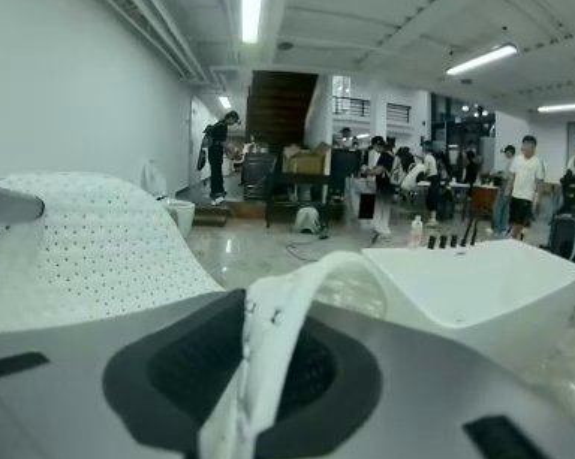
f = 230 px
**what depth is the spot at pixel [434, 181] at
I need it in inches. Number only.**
149.0

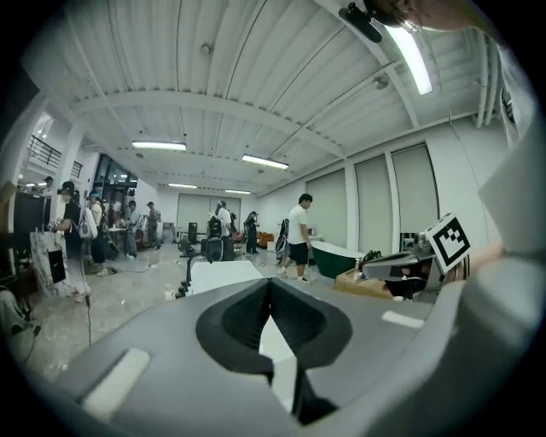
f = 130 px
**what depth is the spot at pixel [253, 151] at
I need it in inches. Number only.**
120.0

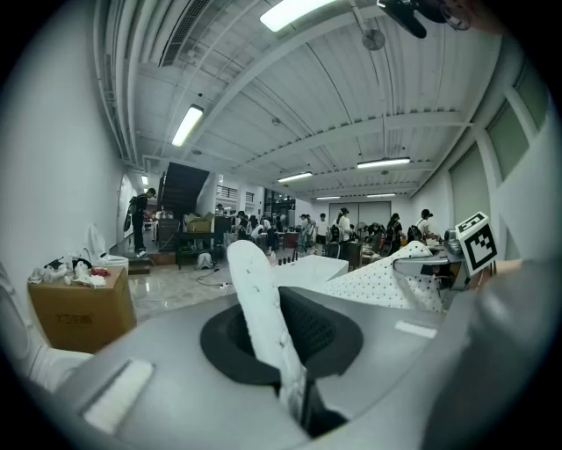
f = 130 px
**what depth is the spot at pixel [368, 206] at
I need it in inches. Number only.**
209.7

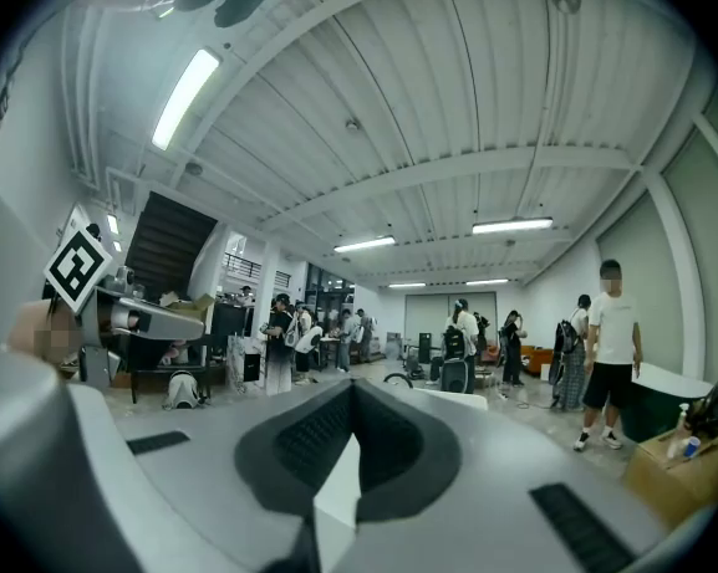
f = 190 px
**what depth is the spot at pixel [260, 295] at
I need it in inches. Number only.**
131.0

